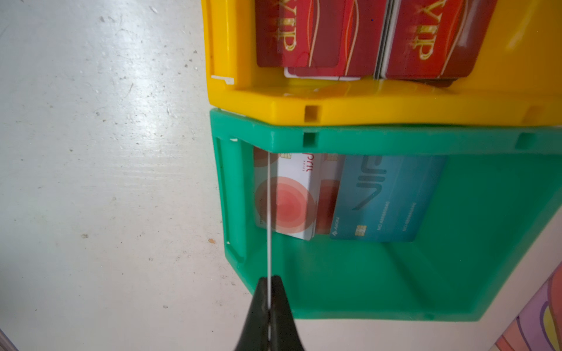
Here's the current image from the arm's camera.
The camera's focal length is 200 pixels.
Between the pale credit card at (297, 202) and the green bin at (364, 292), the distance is 0.08 m.
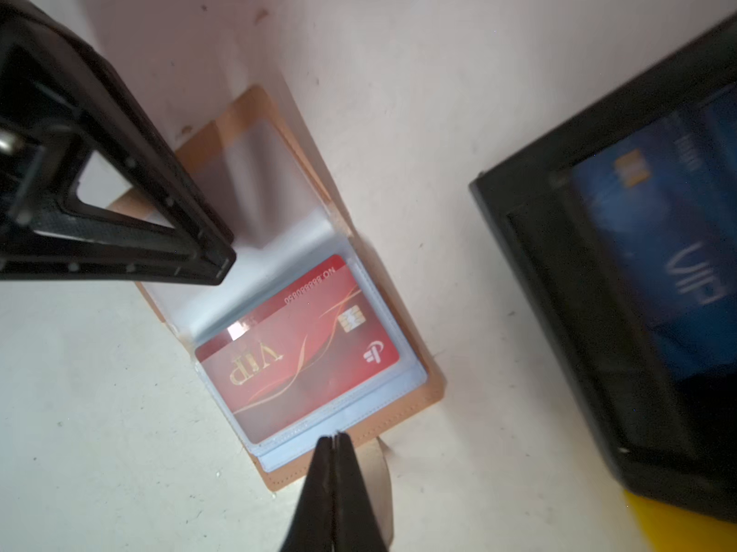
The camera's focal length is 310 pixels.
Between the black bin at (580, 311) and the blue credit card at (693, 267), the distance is 0.05 m.
